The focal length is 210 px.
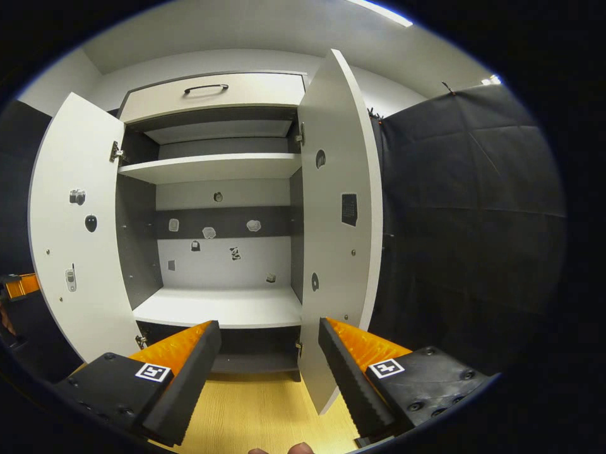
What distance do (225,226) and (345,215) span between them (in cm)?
44.6

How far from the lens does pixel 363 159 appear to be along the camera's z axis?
0.557 feet

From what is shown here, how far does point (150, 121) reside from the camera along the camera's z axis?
0.280 metres

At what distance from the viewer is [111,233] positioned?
25.6 centimetres

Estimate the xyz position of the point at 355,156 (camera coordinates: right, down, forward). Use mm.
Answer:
(54, -77, 183)

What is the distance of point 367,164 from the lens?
166mm

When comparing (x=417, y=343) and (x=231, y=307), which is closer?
(x=231, y=307)

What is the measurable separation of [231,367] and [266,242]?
1.433 ft

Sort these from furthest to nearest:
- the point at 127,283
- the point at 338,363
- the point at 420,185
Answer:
the point at 420,185 → the point at 127,283 → the point at 338,363

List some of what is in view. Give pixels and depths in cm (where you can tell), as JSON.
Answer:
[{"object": "pale wooden floor", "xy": [252, 410]}, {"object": "shoe cabinet", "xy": [214, 167], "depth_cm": 38.9}, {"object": "dark handle", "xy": [206, 87], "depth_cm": 28.7}]

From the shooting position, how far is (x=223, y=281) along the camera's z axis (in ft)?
1.886

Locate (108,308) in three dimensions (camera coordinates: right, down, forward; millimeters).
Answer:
(-350, 176, 211)

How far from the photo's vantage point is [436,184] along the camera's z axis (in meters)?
0.635

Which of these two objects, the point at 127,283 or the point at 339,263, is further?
the point at 127,283

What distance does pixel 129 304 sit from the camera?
28.8cm

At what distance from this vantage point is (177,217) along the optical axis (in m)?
0.517

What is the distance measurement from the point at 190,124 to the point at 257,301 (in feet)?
1.787

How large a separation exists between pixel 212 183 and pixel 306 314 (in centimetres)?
47.9
